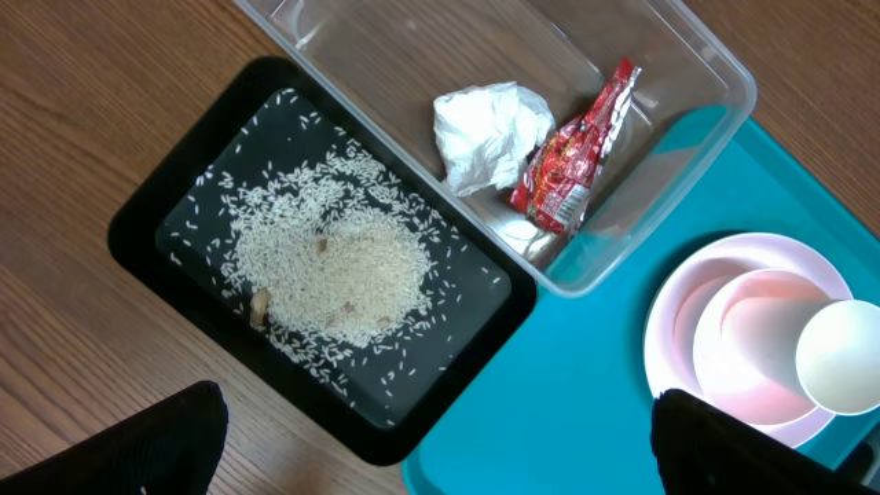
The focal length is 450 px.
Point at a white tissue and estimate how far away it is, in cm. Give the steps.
Location: (492, 118)
Opposite edges: (438, 147), (553, 124)
Size in pixels = √((553 − 438)² + (147 − 124)²) = 117 px
Real size ≈ 8.5 cm
Depth = focal length × real size ÷ size in pixels = 450 × 8.5 ÷ 117 = 32.7 cm
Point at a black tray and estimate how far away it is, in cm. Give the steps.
Location: (151, 217)
Opposite edges: (181, 141), (464, 385)
Size in pixels = √((464 − 181)² + (385 − 141)²) = 374 px
Real size ≈ 27.7 cm
Depth = focal length × real size ÷ size in pixels = 450 × 27.7 ÷ 374 = 33.3 cm
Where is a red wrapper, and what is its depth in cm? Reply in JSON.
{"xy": [552, 193], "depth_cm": 32.8}
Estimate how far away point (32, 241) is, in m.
0.347
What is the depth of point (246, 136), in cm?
34.8
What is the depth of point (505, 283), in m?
0.367
